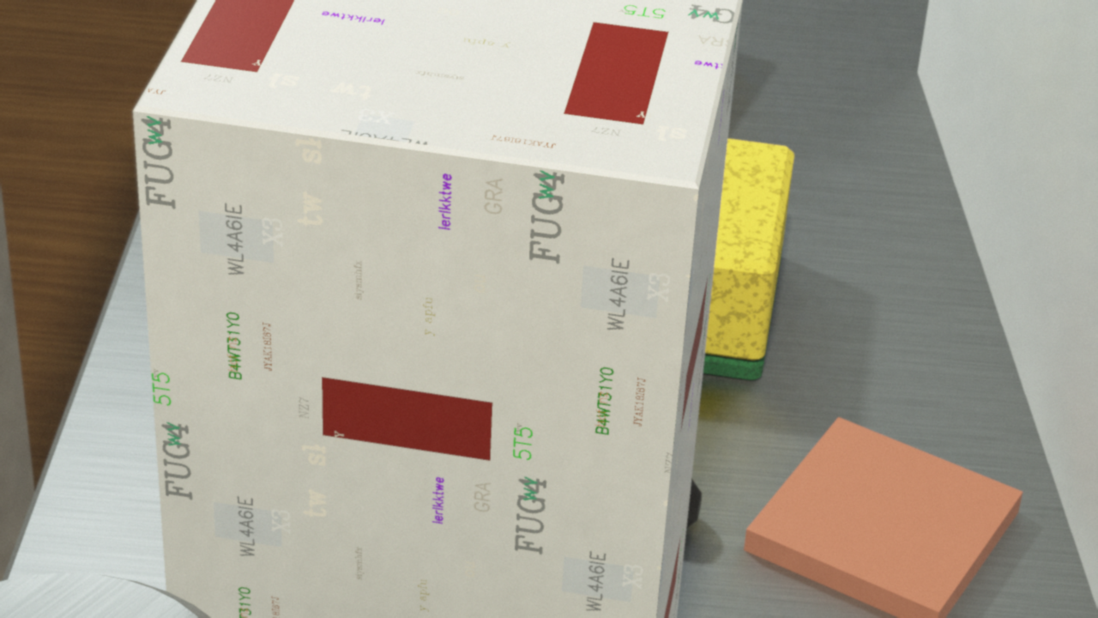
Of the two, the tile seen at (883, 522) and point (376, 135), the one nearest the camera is point (376, 135).
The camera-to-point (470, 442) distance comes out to 46.7 cm.
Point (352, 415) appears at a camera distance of 46.8 cm.
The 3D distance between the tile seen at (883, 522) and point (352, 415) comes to 18.3 cm.
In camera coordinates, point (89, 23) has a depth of 235.6 cm.
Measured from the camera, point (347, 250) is 44.5 cm away.
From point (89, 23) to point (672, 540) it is 193.6 cm.
